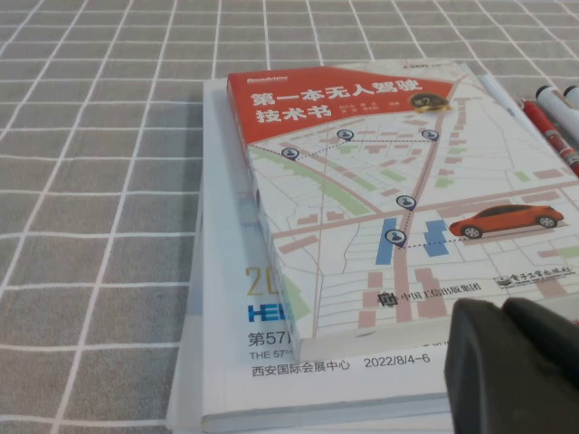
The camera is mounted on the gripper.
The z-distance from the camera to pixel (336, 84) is 38.4 cm.
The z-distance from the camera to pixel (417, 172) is 30.7 cm.
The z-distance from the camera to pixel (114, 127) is 40.1 cm.
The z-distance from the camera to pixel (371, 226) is 27.1 cm.
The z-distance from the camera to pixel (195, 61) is 48.3 cm.
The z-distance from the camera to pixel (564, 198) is 29.3 cm.
